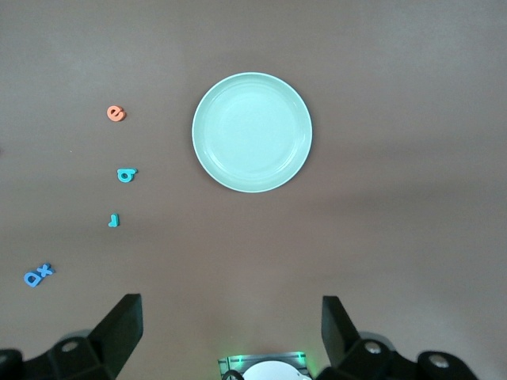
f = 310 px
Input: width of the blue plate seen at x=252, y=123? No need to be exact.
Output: 0.20 metres
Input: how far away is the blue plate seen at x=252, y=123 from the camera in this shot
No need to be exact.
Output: 0.52 metres
